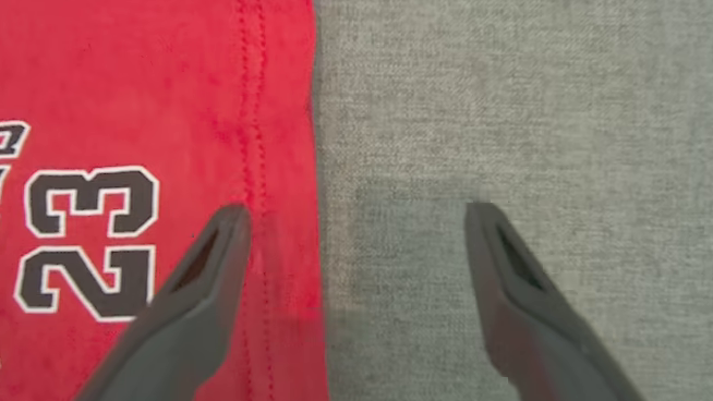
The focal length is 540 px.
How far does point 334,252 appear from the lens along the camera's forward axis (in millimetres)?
138

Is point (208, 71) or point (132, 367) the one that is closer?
point (132, 367)

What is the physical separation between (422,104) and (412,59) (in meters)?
0.012

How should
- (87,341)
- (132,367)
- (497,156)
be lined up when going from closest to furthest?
(132,367) < (87,341) < (497,156)

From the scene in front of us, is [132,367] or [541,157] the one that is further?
[541,157]

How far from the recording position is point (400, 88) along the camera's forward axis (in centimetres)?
13.9

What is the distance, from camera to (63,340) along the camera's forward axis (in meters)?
0.119

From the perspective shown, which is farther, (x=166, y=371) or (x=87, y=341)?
(x=87, y=341)

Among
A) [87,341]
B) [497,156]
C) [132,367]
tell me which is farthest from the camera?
[497,156]

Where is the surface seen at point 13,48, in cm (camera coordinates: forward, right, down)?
(12.4, -8.3, -3.7)

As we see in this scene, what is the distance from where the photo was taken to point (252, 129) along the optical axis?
0.128 m

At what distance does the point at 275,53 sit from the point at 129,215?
0.169 ft

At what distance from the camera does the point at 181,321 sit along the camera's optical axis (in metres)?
0.078

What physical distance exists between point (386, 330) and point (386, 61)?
0.069m

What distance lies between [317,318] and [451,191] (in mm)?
46

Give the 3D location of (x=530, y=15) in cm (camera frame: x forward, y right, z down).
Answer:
(14.0, 4.5, -4.8)

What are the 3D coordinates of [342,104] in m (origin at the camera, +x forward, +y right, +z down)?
(0.138, -0.003, -0.025)

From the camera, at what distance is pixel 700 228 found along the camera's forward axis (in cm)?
14.1

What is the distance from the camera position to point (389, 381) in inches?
5.48

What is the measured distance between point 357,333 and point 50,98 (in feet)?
0.314

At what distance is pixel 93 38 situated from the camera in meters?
0.126

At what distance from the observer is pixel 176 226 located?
12.5cm
